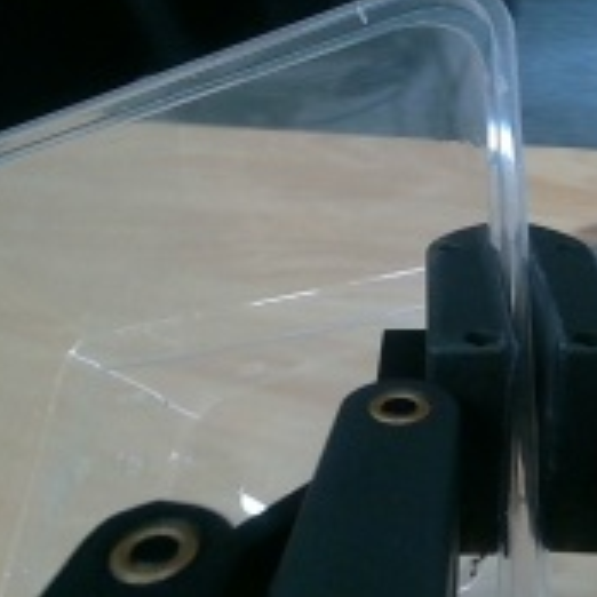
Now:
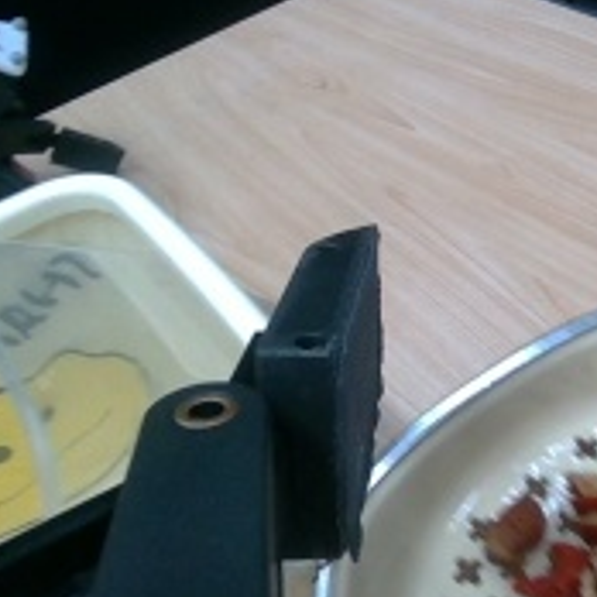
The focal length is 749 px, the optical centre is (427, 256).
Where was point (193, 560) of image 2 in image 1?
on the gripper
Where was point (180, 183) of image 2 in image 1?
out of view
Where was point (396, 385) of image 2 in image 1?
out of view
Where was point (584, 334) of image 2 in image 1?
out of view
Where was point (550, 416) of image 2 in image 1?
out of view
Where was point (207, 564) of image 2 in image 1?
on the gripper
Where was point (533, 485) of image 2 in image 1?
out of view
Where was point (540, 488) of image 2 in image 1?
out of view
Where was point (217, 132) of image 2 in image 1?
out of view
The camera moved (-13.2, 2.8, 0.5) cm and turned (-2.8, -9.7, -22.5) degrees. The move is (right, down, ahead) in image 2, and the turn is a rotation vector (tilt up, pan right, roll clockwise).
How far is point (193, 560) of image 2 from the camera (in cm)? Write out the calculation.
Same point in image 1: it moves with the camera, so can't triangulate
Depth by eye ~ 5.1 cm
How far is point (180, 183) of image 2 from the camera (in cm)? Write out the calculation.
Same point in image 1: out of view, so can't triangulate
Depth by eye ~ 48.2 cm
